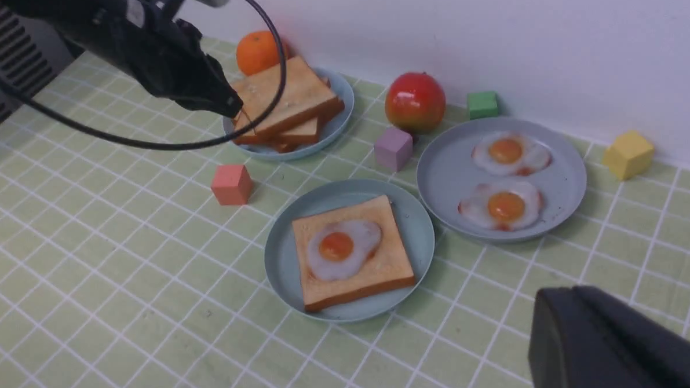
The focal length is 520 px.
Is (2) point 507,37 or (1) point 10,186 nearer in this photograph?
(2) point 507,37

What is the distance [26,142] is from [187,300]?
45.1 centimetres

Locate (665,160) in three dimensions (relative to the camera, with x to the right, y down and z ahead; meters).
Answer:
(0.362, -0.038, 0.585)

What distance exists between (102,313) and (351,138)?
362 mm

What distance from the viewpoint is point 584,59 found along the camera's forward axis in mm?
564

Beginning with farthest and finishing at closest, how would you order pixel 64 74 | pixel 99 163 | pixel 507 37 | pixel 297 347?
pixel 64 74 → pixel 99 163 → pixel 507 37 → pixel 297 347

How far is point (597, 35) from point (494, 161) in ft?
0.559

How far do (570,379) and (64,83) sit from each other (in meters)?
1.007

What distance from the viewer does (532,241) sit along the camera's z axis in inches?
21.58

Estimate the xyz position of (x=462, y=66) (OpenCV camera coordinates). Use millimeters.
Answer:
(148, -162, 665)

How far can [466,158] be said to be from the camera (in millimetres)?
636

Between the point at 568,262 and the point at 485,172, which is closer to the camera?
the point at 568,262

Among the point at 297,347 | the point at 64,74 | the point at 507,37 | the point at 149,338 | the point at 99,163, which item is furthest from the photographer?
the point at 64,74

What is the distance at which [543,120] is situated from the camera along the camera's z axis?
65.0 centimetres

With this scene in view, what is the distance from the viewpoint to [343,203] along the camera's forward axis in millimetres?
623

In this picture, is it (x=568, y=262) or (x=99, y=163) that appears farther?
(x=99, y=163)

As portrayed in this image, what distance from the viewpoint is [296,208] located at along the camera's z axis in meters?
0.618

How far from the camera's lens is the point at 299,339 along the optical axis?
0.521 metres

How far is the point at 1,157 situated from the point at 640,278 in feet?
2.854

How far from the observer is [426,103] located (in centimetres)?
63.0

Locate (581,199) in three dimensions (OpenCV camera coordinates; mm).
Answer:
(248, 6, 546)

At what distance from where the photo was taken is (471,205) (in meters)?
0.583

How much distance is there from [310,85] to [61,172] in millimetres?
377
